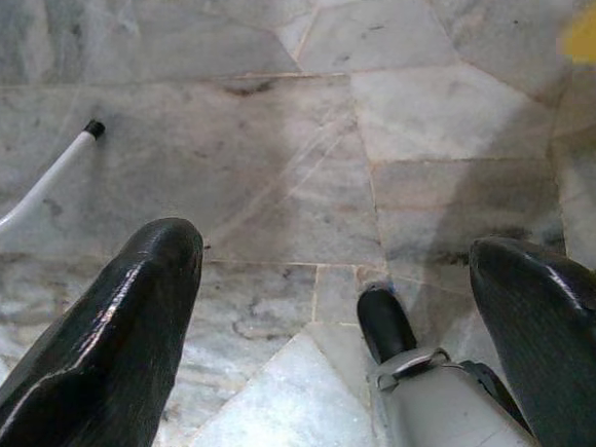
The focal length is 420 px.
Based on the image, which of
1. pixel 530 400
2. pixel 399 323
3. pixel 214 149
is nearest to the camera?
pixel 530 400

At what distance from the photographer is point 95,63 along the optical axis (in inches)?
29.98

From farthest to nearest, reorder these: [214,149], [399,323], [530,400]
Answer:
[214,149] → [399,323] → [530,400]

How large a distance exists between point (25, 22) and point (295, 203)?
638 millimetres

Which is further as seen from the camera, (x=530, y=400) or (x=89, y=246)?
(x=89, y=246)

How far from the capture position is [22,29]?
2.623ft

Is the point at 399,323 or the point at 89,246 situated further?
the point at 89,246

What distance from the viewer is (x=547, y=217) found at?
0.609 meters

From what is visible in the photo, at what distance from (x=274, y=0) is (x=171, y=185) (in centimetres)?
36.5

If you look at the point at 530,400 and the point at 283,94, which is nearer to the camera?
the point at 530,400

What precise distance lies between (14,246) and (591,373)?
0.898 meters

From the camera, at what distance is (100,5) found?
77.0 cm

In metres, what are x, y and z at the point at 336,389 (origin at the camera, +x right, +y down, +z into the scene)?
(0.060, 0.257, 0.638)

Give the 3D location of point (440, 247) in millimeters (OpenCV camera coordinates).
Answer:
(219, 37, 631)

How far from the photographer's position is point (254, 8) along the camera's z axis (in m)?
0.712

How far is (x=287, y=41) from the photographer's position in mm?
697

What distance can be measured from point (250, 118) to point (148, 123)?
184mm

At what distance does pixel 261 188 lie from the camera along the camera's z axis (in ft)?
2.256

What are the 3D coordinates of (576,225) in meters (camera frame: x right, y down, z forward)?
(0.418, 0.003, 0.603)

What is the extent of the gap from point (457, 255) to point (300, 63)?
40.3 cm

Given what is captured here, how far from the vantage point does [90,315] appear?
6.3cm

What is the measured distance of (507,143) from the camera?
2.050 ft

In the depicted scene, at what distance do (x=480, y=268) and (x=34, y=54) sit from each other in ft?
3.074
